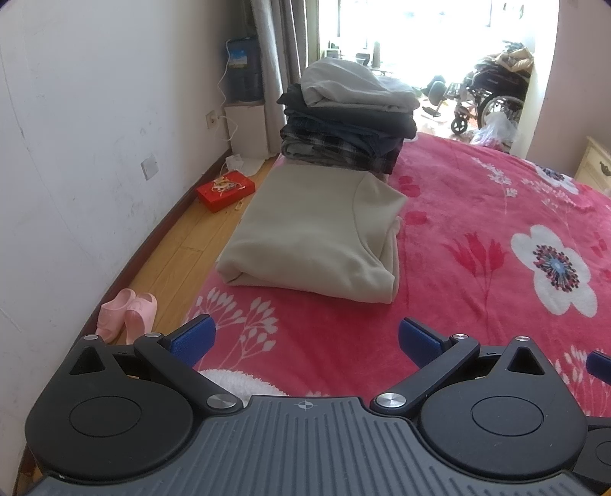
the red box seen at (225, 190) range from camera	1.279 m
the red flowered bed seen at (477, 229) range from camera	0.456 m
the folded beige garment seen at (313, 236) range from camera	0.357 m
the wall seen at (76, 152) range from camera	0.617 m
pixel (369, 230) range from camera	0.372 m
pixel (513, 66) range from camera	1.217 m
